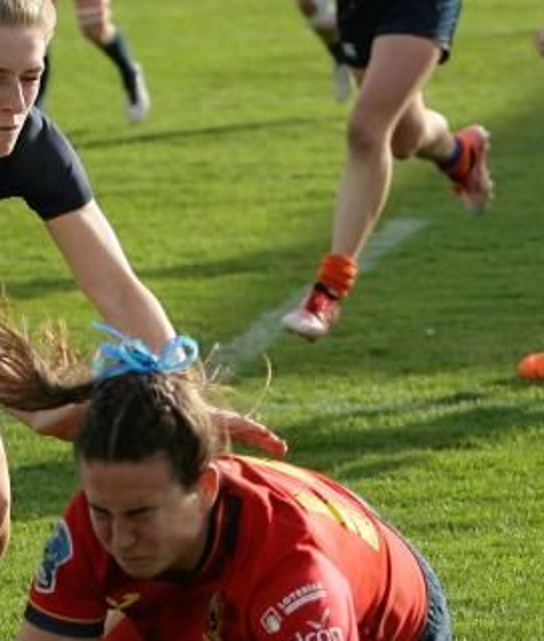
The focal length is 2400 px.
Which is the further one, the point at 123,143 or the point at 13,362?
the point at 123,143

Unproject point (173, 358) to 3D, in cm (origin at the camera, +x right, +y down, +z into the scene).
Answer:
(-16, 6, 390)

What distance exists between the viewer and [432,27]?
887cm

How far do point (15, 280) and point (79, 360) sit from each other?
563 centimetres

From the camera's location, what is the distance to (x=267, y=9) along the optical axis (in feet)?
65.2

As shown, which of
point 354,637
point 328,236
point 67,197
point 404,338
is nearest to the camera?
point 354,637

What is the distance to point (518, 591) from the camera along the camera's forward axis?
5.72 meters

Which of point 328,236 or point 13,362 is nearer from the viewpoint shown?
point 13,362

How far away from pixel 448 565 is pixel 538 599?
1.19ft

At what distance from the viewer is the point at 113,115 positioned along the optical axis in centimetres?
1451

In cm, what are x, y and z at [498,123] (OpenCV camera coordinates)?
(129, -112, 1377)

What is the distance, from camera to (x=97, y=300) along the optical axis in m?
4.72

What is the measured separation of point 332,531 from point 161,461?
0.45 meters

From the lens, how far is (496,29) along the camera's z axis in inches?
706

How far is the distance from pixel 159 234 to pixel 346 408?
3126mm

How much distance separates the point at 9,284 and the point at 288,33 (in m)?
8.90

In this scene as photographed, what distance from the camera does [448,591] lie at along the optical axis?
5.74 metres

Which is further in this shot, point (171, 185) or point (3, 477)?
point (171, 185)

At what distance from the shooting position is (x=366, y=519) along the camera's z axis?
4.25m

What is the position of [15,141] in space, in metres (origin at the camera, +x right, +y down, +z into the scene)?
(-0.49, -0.34, 4.60)

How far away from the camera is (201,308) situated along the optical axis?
360 inches

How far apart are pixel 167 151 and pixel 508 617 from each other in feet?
25.5

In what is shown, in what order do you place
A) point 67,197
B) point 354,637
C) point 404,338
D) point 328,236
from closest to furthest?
1. point 354,637
2. point 67,197
3. point 404,338
4. point 328,236
